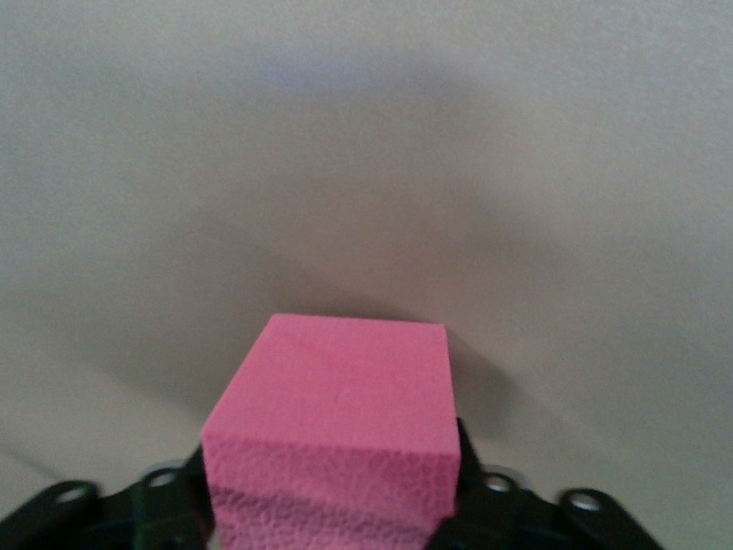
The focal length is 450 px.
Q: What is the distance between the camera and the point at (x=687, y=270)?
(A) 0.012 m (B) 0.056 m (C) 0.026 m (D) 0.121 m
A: D
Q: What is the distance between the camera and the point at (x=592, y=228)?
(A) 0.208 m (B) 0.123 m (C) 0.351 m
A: B
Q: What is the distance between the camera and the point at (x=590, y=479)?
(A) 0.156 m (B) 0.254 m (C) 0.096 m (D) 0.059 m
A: A
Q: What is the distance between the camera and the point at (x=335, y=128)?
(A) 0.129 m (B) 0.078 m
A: A
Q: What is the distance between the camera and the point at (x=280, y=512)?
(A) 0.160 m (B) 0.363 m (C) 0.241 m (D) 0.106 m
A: D
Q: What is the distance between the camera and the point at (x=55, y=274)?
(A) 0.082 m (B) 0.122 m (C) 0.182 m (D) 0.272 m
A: C
